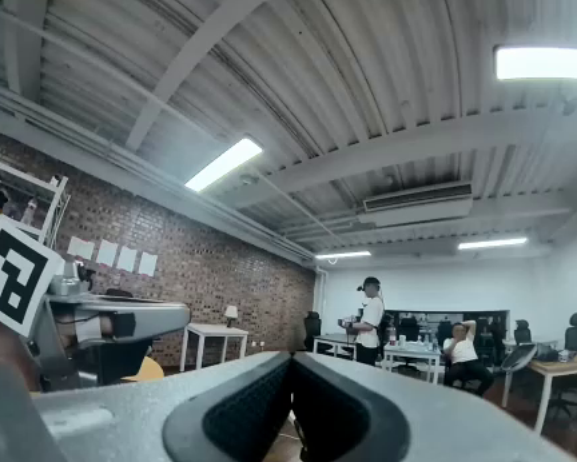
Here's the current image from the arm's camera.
Question: Estimate the camera's range to the spot at (274, 96). I need it in feet. Answer in JSON.
Answer: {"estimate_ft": 5.6}

Question: Quick check: how far is the spot at (374, 301) from the spot at (379, 175) in feet? Answer in JSON.
Answer: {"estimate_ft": 5.3}

Question: Who's farther from the camera here, the standing person or the spot at (450, 313)? Answer in JSON.
Answer: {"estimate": "spot at (450, 313)"}

Question: Where in the image can you see a seated person? Answer in JSON.
Answer: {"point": [454, 350]}

Question: How far does the brick wall at pixel (184, 269) lie from the point of view of this shot in feet? Answer in JSON.
Answer: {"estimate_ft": 9.2}

